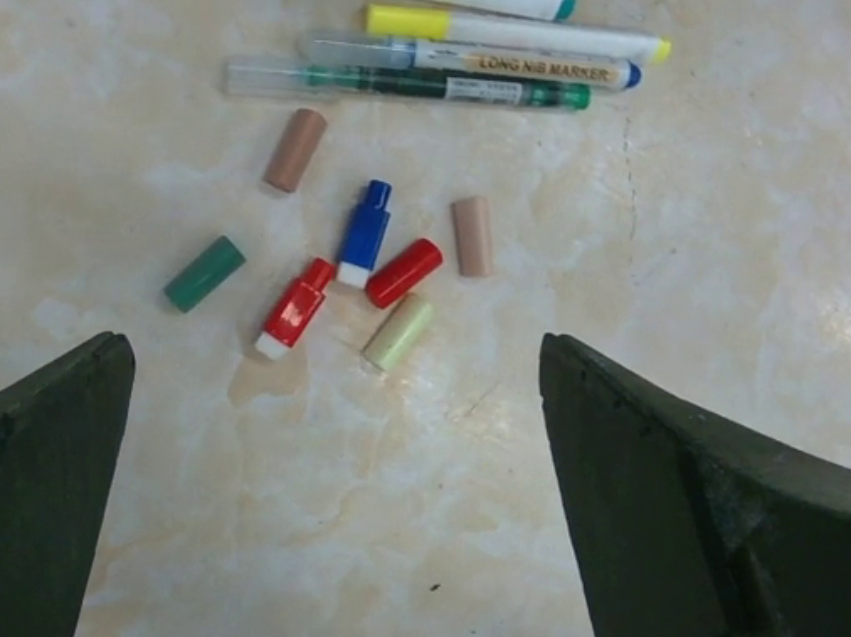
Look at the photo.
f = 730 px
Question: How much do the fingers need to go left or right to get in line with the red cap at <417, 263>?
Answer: right: 3.2 cm

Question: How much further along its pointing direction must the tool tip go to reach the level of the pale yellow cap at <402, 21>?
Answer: 16.5 cm

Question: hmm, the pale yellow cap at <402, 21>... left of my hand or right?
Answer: right

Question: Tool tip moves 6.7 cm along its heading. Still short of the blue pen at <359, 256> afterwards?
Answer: yes

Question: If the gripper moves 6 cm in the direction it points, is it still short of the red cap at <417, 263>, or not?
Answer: yes

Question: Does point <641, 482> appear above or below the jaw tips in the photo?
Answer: below

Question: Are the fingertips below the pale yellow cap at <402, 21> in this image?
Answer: yes

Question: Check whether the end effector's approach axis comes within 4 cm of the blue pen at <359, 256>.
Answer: no

